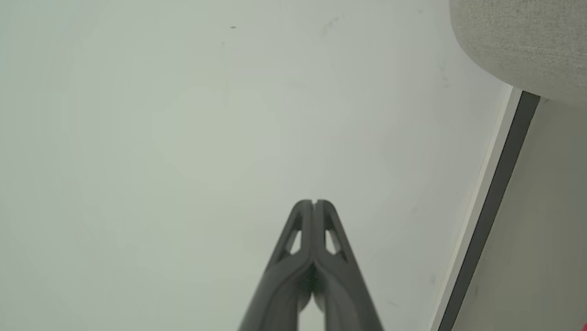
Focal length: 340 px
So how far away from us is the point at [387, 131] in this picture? The depth is 25.9 in.
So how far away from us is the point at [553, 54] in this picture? The depth is 8.6 in.
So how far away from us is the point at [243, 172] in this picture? The depth is 27.1 in.
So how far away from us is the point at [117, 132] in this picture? The depth is 25.8 in.
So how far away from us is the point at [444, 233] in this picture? The depth is 29.3 in.
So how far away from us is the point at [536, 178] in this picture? The depth is 24.5 in.
